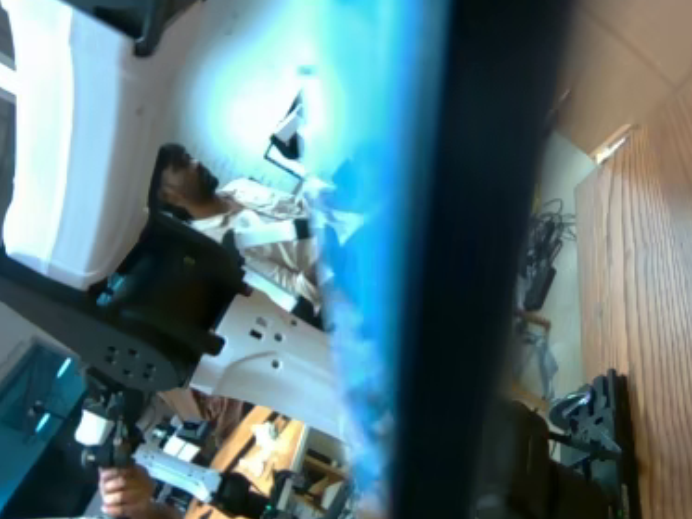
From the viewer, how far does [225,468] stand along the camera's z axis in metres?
2.251

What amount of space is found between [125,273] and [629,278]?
20.67 inches

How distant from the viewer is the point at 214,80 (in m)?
3.537

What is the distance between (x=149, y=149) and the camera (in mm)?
292

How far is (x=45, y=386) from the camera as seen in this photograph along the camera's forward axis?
14.239 feet

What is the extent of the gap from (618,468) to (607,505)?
0.041 metres

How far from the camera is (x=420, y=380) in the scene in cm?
5.9

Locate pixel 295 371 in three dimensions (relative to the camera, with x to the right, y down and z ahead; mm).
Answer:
(-32, 74, 402)

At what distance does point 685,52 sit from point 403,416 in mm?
844

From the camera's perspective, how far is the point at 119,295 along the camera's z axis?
374 mm

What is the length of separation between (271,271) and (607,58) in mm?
1402

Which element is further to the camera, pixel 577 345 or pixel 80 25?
pixel 577 345

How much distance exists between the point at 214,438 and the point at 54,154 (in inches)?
98.11

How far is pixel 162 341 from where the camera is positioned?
378 millimetres

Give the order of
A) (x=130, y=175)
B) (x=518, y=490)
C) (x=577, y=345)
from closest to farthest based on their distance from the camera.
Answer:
1. (x=130, y=175)
2. (x=518, y=490)
3. (x=577, y=345)

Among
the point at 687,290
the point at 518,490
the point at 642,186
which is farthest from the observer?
the point at 642,186

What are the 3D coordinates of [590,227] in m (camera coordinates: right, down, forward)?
(0.334, -0.044, 0.788)

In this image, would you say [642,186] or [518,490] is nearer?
[518,490]

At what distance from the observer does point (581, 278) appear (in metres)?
0.741

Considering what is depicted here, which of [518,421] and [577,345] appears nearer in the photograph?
[518,421]

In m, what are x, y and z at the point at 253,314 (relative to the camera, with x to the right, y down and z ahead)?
(-0.060, 0.037, 0.410)

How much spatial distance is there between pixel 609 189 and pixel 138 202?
66.6cm

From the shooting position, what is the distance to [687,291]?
1.798 feet
